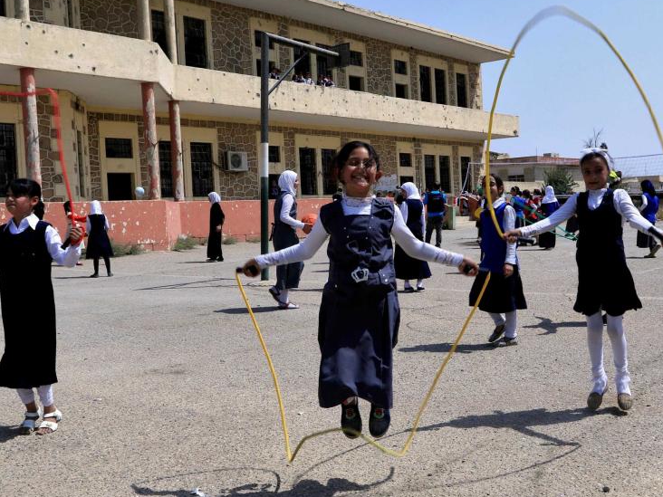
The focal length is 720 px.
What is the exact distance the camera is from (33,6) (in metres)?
19.9

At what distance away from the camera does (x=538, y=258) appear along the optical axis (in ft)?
58.8

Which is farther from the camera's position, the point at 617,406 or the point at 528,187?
the point at 528,187

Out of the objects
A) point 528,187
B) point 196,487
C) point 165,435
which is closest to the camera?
point 196,487

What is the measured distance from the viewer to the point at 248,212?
26.3 metres

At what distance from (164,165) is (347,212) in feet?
75.7

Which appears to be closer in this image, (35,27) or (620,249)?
(620,249)

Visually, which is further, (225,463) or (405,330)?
(405,330)

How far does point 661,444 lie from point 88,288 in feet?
36.2

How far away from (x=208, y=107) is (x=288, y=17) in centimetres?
670

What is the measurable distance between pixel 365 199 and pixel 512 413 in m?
2.05

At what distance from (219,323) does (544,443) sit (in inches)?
209

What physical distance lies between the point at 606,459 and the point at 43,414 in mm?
3713

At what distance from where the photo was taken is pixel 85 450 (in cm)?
438

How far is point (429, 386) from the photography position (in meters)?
5.83

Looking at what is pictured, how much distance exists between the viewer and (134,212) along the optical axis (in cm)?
2079

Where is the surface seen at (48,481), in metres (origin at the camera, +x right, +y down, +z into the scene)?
(-1.55, 1.27, 3.89)

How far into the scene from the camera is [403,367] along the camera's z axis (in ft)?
21.4

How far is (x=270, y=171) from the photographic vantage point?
29.7 meters

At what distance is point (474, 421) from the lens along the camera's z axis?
16.0ft

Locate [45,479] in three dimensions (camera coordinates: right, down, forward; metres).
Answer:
(-1.57, 1.27, 3.92)

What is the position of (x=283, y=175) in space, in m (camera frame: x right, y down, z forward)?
(-0.68, -1.03, 10.15)

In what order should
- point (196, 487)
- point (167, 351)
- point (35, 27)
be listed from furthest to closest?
point (35, 27)
point (167, 351)
point (196, 487)
